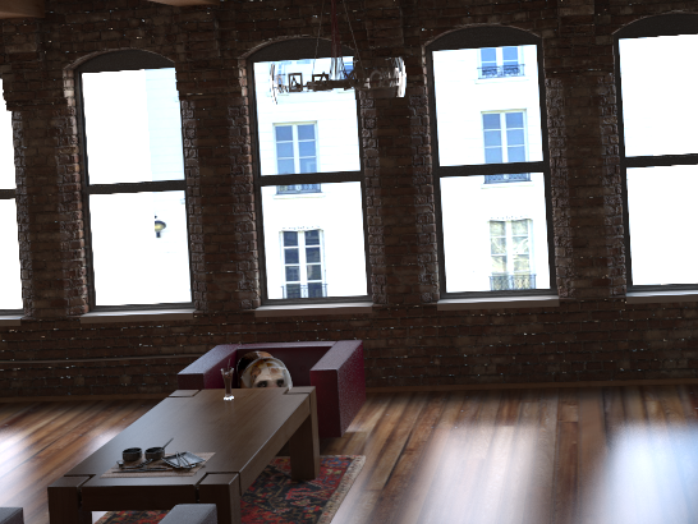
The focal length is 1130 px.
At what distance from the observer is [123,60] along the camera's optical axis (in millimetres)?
9340

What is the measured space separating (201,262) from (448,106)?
2.35 m

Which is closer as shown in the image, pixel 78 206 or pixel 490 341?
pixel 490 341

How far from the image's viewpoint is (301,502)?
22.2 feet

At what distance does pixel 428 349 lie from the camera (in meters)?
9.02

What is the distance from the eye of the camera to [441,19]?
857cm

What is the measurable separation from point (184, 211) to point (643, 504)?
183 inches

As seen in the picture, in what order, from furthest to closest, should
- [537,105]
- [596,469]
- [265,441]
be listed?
[537,105] > [596,469] > [265,441]

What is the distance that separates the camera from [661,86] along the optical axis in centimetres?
854

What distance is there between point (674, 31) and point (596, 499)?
3811mm

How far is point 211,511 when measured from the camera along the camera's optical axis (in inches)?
200

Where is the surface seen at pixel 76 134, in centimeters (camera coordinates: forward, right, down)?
(949, -224, -106)

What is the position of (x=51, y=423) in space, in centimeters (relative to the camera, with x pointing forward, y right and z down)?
(901, -223, 120)

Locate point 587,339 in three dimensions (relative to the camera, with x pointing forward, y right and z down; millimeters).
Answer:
(8758, 1839, 597)

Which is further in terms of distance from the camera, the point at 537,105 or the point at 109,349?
the point at 109,349

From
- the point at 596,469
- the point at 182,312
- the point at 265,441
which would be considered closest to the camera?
the point at 265,441

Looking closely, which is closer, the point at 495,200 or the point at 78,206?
the point at 495,200

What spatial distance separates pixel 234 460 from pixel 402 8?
13.4ft

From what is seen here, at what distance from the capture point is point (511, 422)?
8046 millimetres

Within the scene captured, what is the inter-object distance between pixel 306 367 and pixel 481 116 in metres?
2.40

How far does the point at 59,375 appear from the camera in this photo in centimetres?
968

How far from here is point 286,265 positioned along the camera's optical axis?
933 cm

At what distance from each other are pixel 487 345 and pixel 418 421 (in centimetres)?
100
